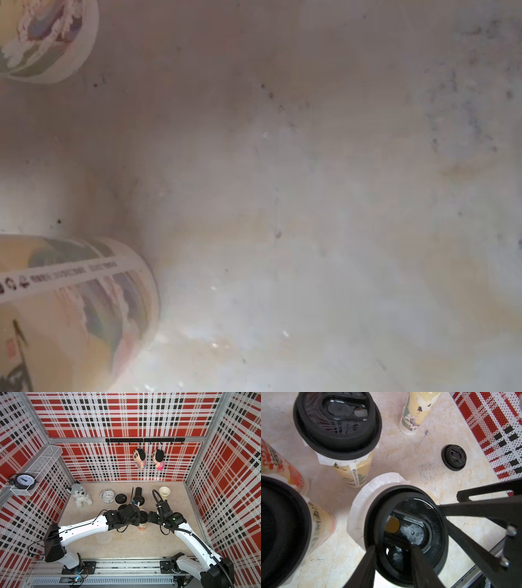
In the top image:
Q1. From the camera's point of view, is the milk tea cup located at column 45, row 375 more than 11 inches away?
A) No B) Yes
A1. A

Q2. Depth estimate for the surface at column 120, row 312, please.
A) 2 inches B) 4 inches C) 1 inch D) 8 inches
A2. D

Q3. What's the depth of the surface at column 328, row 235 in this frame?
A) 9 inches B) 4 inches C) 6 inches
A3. A

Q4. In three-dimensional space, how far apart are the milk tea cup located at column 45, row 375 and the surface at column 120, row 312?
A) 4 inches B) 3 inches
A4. B

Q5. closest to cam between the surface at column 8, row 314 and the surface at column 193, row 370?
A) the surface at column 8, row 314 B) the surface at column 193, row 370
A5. A

